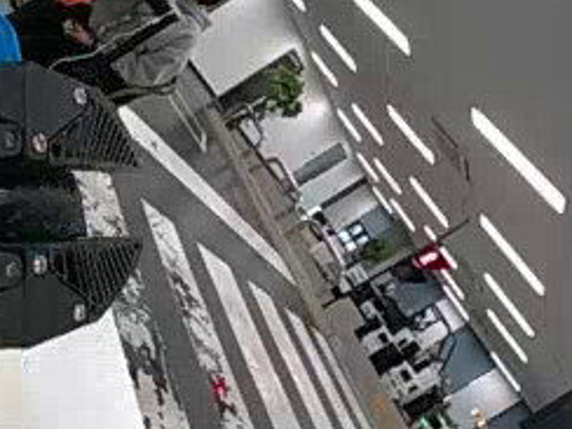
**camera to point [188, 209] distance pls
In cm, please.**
around 433.5 centimeters

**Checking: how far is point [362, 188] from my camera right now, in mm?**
around 8685 millimeters

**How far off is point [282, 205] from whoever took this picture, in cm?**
around 836.8 centimeters

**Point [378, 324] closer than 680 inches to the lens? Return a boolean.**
true

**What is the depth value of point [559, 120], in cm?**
around 351.6 centimeters

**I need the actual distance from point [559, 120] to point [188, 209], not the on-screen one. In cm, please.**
around 293.8 centimeters

